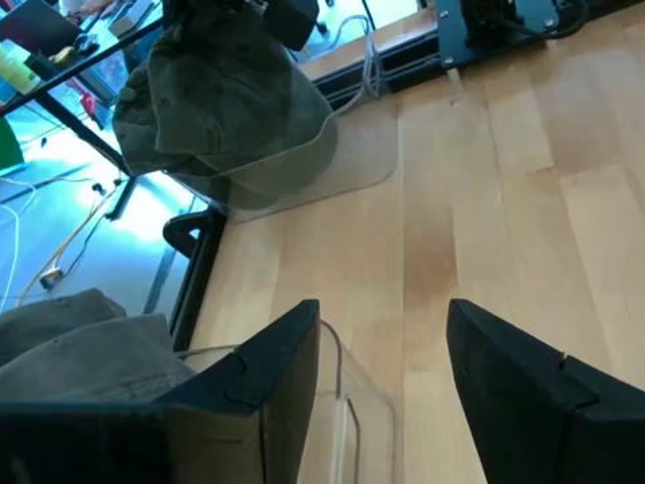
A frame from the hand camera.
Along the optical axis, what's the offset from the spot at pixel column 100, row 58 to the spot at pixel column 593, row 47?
-1375 millimeters.
